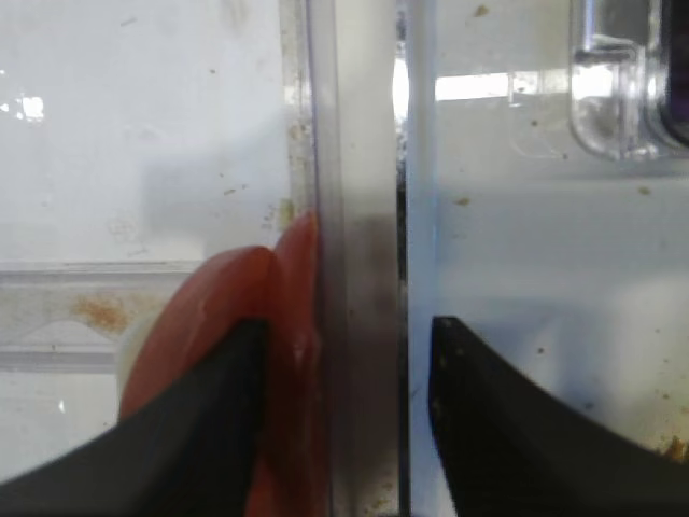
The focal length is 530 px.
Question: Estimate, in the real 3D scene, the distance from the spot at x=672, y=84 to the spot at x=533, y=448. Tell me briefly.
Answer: Straight line: 0.07 m.

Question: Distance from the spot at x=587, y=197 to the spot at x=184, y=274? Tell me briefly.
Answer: About 0.12 m apart.

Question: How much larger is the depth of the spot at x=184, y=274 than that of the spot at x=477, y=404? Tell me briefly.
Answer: by 0.09 m

